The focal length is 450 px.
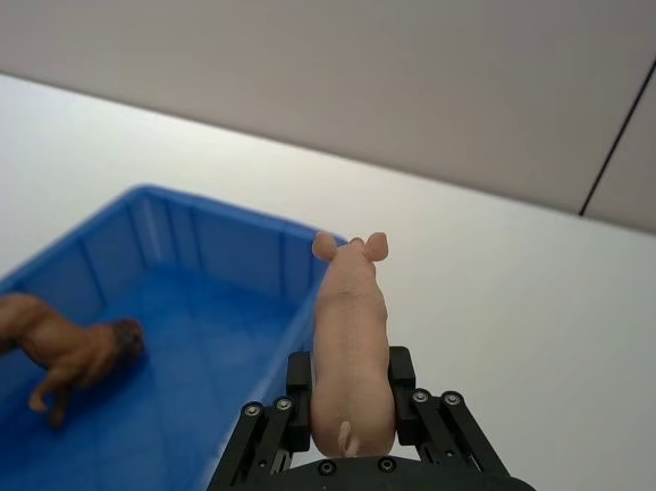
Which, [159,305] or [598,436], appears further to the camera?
[159,305]

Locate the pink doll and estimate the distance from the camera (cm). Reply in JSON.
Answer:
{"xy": [350, 320], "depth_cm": 15.8}

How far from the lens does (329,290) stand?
0.166m

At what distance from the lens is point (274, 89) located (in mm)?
537

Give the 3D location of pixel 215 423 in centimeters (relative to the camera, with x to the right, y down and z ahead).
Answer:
(-6.8, 10.8, 27.0)

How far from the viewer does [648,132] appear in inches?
16.05

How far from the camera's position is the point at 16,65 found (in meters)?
0.675

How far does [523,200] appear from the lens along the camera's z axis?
495mm

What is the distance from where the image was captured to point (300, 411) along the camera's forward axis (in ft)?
0.480

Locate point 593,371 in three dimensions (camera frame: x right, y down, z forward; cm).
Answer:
(19.2, 9.1, 31.7)

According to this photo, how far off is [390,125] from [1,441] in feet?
1.433

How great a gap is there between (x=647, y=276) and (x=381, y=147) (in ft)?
0.978

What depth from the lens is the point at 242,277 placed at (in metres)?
0.353

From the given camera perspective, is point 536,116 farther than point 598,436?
Yes

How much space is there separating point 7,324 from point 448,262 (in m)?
0.327

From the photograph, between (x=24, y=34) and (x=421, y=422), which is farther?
(x=24, y=34)

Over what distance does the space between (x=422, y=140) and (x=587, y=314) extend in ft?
0.816

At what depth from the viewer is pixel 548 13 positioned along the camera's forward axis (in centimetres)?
38.9
